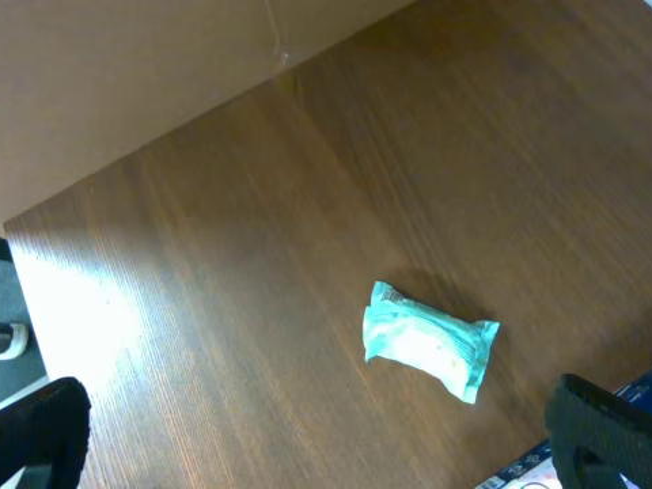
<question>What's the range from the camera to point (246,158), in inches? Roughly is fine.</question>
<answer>20</answer>
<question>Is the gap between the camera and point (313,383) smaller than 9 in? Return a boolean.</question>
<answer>False</answer>
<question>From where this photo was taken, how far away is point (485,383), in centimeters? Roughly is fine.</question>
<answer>40</answer>
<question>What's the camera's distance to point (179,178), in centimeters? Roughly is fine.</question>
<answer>52</answer>
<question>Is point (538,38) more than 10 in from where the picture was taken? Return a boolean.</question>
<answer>True</answer>
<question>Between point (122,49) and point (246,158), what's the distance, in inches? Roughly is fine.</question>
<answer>6</answer>
